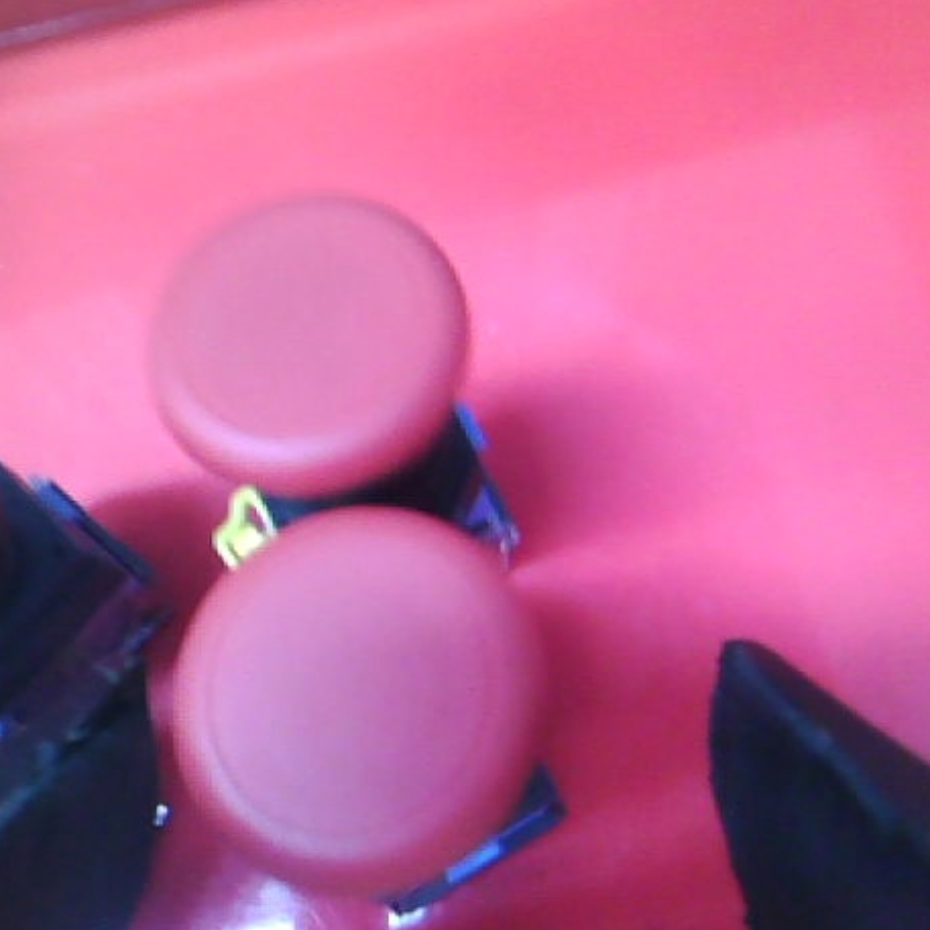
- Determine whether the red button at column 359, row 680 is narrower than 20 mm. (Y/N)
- N
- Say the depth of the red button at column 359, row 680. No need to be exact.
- I'd say 0.10 m.
